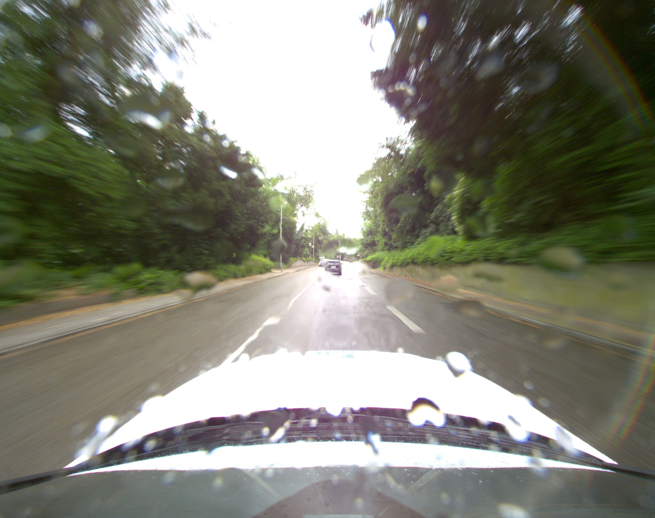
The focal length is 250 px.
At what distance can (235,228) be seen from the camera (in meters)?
17.6

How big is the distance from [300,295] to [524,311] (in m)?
8.01

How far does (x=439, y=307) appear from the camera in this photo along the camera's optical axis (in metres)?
8.16

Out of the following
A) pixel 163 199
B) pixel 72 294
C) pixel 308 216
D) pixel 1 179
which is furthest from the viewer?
pixel 308 216

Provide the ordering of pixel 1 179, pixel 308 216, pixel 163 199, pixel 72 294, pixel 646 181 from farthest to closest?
pixel 308 216 > pixel 163 199 > pixel 72 294 > pixel 1 179 > pixel 646 181

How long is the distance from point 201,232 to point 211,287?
328cm

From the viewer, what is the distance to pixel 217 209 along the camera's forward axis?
1664cm

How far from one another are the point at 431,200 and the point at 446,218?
18.7 feet

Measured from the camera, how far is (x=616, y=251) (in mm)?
5267

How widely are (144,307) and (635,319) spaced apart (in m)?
13.0

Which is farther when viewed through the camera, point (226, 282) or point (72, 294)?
point (226, 282)

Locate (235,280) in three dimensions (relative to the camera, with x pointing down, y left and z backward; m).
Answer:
(1.75, 7.61, -19.33)

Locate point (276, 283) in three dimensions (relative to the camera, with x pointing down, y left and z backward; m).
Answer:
(1.83, 4.02, -17.74)

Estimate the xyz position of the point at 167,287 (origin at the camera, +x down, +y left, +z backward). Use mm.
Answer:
(1418, 7912, -11772)

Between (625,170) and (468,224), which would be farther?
(468,224)

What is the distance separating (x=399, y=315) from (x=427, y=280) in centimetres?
1052

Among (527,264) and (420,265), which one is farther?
(420,265)

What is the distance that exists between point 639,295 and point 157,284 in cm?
1585

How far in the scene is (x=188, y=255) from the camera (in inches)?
561

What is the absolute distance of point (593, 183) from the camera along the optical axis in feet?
18.6

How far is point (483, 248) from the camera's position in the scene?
985cm

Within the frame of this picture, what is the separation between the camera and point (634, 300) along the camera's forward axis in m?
5.03

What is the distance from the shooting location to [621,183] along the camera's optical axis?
17.4ft
